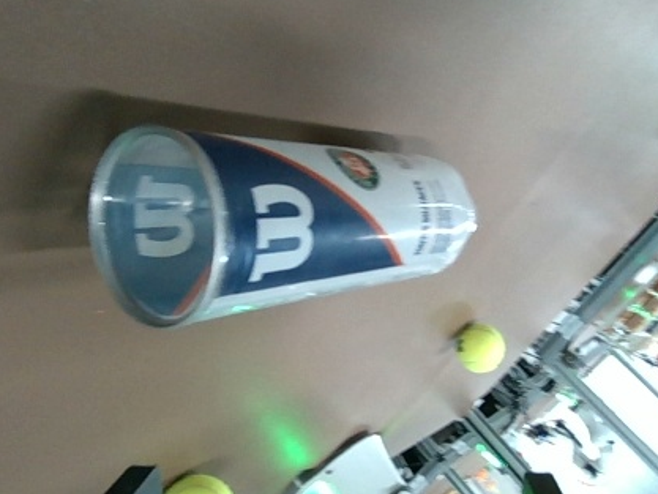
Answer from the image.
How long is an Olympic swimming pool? 50 metres
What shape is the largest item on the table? A cylinder
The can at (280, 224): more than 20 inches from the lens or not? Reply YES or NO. NO
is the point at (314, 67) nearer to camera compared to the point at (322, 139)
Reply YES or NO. YES
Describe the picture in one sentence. A Wilson tennis ball can lies on a plain brownish surface near yellow tennis balls, with metal framing and a cluttered room in the background.
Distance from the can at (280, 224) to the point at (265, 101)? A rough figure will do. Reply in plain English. My estimate is 3 inches.
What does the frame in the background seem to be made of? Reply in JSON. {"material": "metal"}
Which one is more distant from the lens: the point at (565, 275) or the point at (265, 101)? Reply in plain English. The point at (565, 275) is further.
